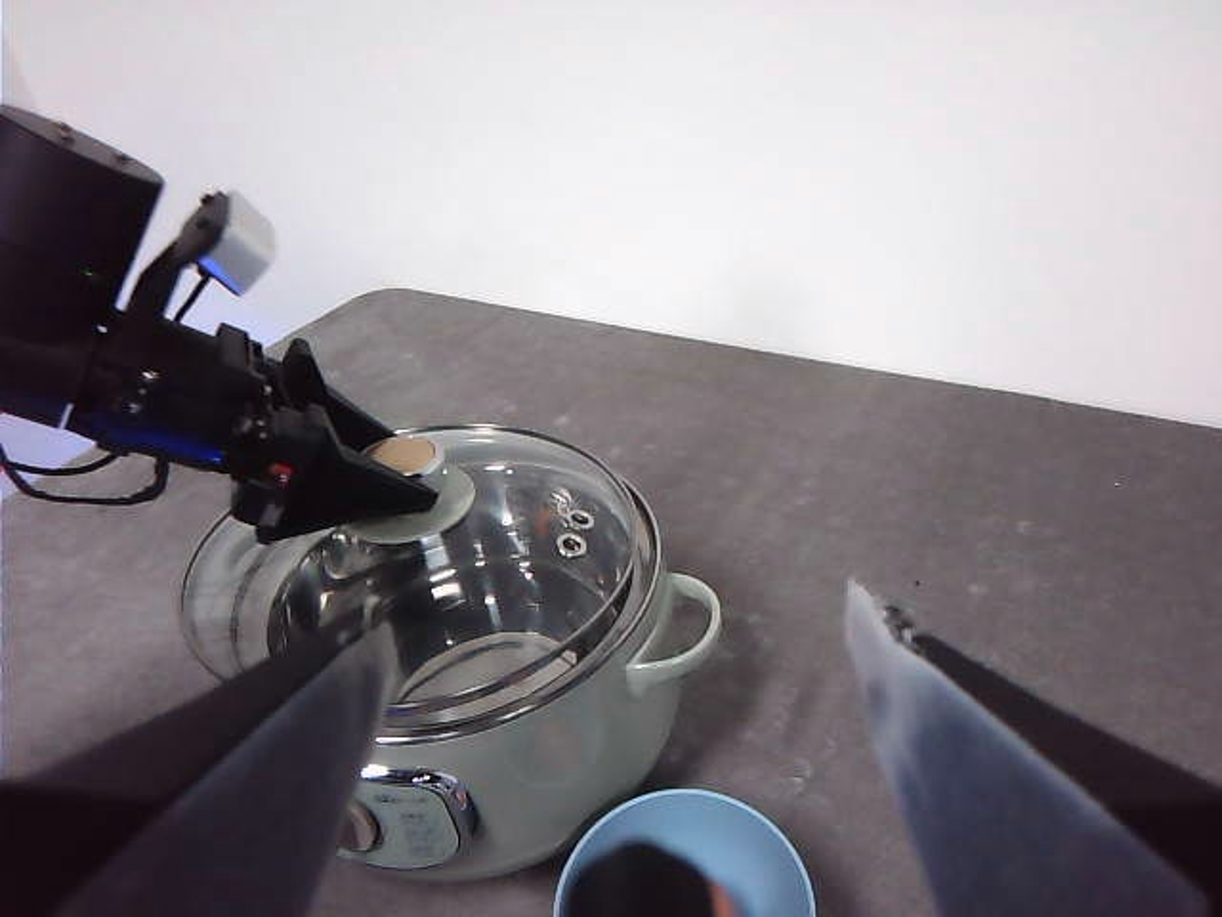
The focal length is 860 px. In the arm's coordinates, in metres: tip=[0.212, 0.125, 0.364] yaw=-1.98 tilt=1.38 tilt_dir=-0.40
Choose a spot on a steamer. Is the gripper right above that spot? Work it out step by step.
Steamer: at (575, 765)
Spot straight below the gripper: below the picture
Error right in the picture ≈ -0.035 m
Error up in the picture ≈ 0.179 m
Picture right, in the arm's axes = (cos(yaw), sin(yaw)) = (cos(-1.98), sin(-1.98)) = (-0.398, -0.917)
Picture up, in the arm's axes = (-sin(yaw), cos(yaw)) = (0.917, -0.398)
Move = error right · picture right + error up · picture up = -0.035 · (-0.398, -0.917) + 0.179 · (0.917, -0.398) = (0.178, -0.039) m
Goal = tip + move = (0.212, 0.125) + (0.178, -0.039) = (0.390, 0.086) m
Length of the move = √(0.178² + (-0.039)²) = 0.182 m
Lined up (within 0.02 m)? 0.182 ≥ 0.02, so no
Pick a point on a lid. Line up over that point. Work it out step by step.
Lid: at (516, 545)
Spot straight below the gripper: below the picture
Error right in the picture ≈ -0.080 m
Error up in the picture ≈ 0.337 m
Picture right, in the arm's axes = (cos(yaw), sin(yaw)) = (cos(-1.98), sin(-1.98)) = (-0.398, -0.917)
Picture up, in the arm's axes = (-sin(yaw), cos(yaw)) = (0.917, -0.398)
Move = error right · picture right + error up · picture up = -0.080 · (-0.398, -0.917) + 0.337 · (0.917, -0.398) = (0.341, -0.061) m
Goal = tip + move = (0.212, 0.125) + (0.341, -0.061) = (0.553, 0.064) m
Length of the move = √(0.341² + (-0.061)²) = 0.346 m
Lined up already (within 0.02 m)? 0.346 ≥ 0.02, so no
